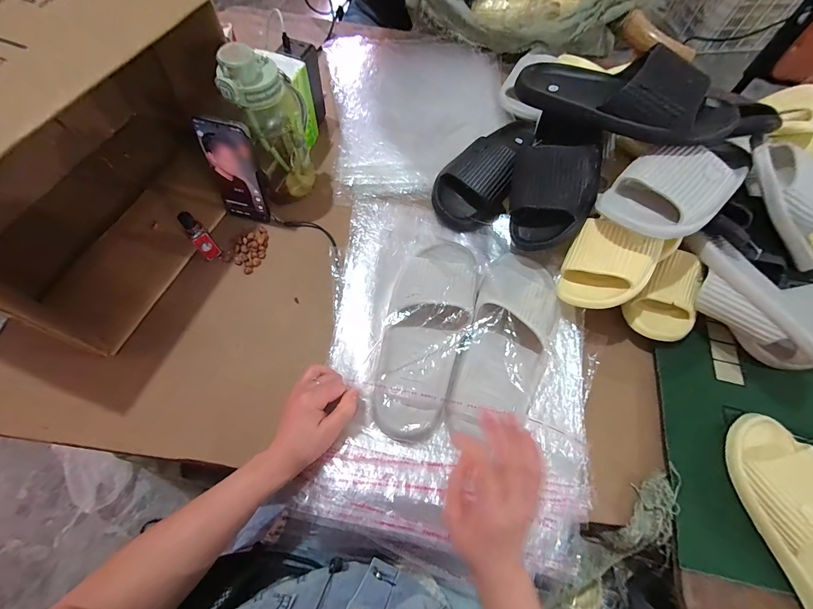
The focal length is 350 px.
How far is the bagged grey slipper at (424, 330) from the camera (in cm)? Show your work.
Edge pixels: (448, 242), (397, 440)
Physical size parallel to the image plane ≈ 26.8 cm
Size in the image = √((448 − 397)² + (440 − 242)²) = 204 px
Distance from the camera = focal length × physical size ÷ size in the image = 350 × 26.8 ÷ 204 = 46.0 cm
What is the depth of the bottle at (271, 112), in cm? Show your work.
Edge pixels: (229, 42), (307, 194)
Physical size parallel to the image plane ≈ 24.7 cm
Size in the image = √((307 − 229)² + (194 − 42)²) = 171 px
Distance from the camera = focal length × physical size ÷ size in the image = 350 × 24.7 ÷ 171 = 50.6 cm
